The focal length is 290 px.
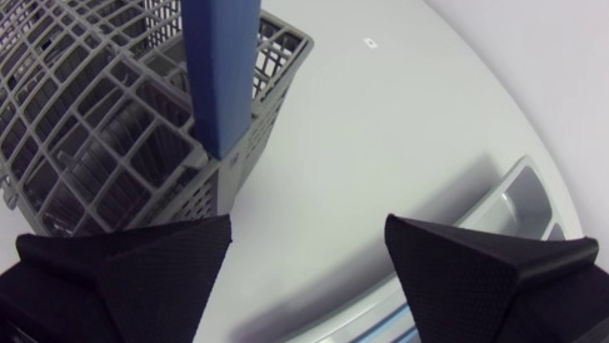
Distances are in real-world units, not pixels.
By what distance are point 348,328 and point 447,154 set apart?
220 mm

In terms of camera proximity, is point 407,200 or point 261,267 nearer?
point 261,267

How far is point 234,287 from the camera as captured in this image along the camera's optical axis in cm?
18.7

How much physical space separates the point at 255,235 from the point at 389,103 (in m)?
0.21

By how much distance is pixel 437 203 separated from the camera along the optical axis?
0.27 metres

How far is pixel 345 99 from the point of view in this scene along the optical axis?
0.29m

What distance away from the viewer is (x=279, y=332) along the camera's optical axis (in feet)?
0.60

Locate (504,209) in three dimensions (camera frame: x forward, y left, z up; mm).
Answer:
(292, -250, -53)

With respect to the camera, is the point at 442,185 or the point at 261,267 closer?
the point at 261,267

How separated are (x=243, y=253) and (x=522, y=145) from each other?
44.8 centimetres

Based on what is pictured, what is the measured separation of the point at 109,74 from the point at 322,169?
7.26 inches

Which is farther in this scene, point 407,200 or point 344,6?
point 344,6

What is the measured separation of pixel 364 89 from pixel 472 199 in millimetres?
178

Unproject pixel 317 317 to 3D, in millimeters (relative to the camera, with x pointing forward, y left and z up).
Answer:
(193, -9, -109)

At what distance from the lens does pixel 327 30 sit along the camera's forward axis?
13.02 inches

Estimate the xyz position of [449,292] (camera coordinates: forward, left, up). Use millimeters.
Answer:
(63, -38, -33)

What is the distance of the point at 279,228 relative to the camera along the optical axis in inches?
8.44

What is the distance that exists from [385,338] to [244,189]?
16.7 cm

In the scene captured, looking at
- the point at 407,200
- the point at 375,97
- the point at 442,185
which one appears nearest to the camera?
the point at 407,200

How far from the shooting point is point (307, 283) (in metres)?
0.20

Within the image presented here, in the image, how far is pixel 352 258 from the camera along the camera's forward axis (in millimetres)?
220

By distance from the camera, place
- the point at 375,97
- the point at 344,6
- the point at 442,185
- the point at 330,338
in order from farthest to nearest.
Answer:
the point at 344,6, the point at 375,97, the point at 442,185, the point at 330,338

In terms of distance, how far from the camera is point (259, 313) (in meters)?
0.18
